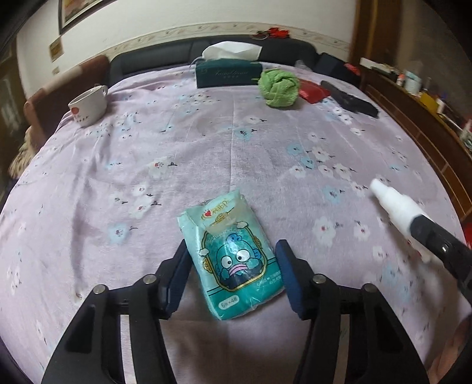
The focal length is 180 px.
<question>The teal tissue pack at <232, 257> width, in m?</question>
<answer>0.049 meters.</answer>
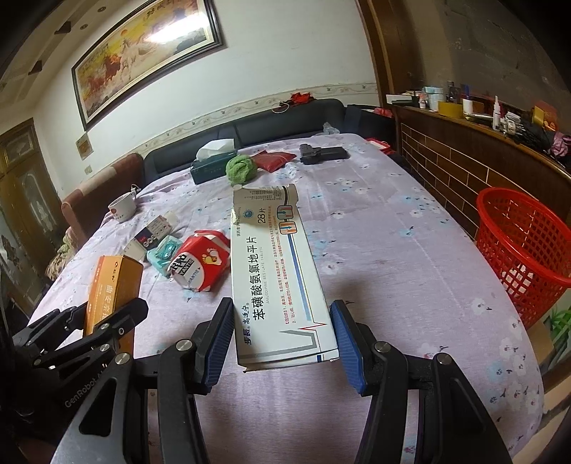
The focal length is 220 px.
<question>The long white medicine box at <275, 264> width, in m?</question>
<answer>0.049 meters.</answer>
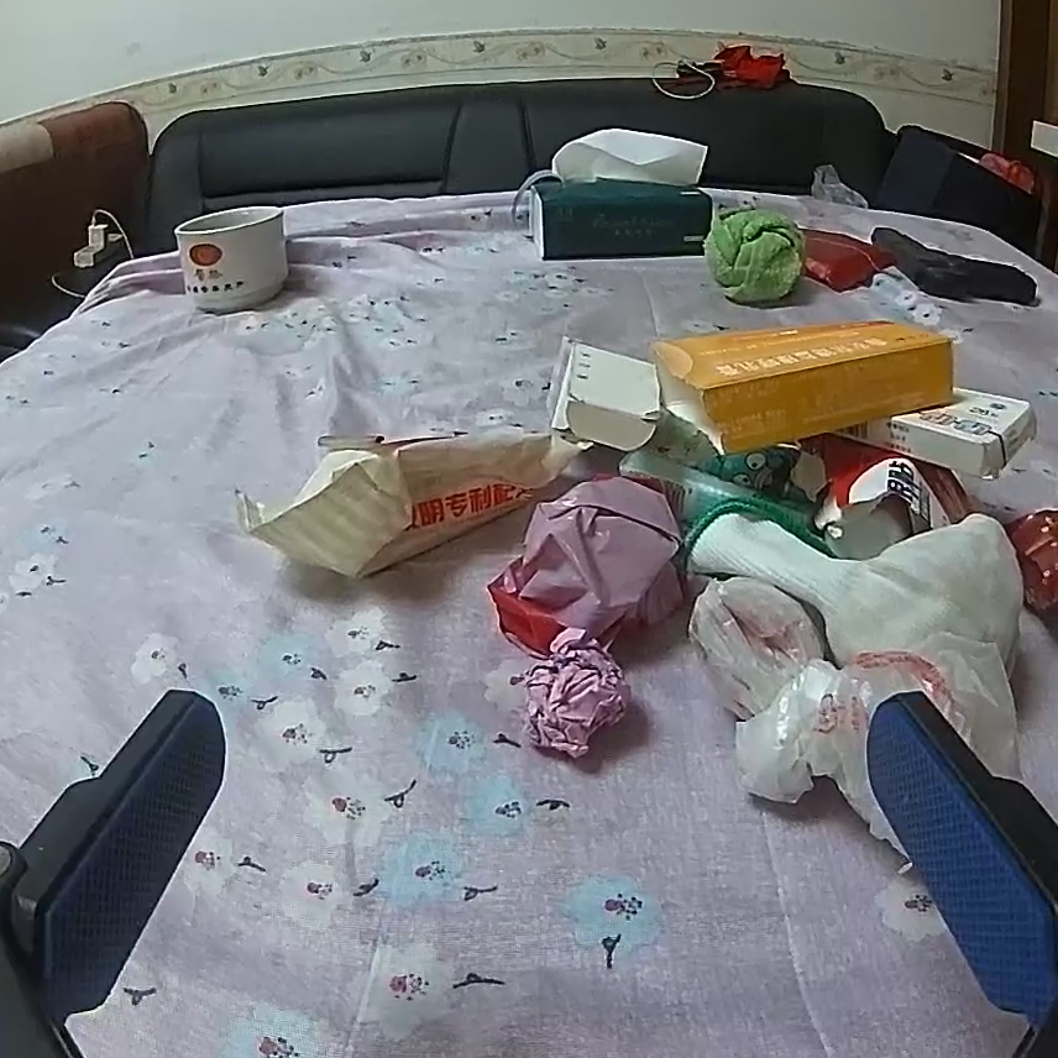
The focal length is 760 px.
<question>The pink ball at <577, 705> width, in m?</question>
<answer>0.030 meters.</answer>
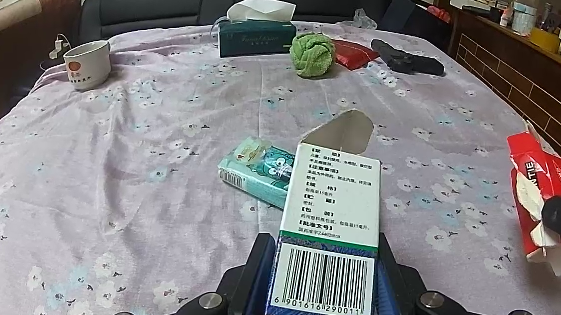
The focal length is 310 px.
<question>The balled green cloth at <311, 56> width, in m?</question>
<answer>0.068 meters.</answer>
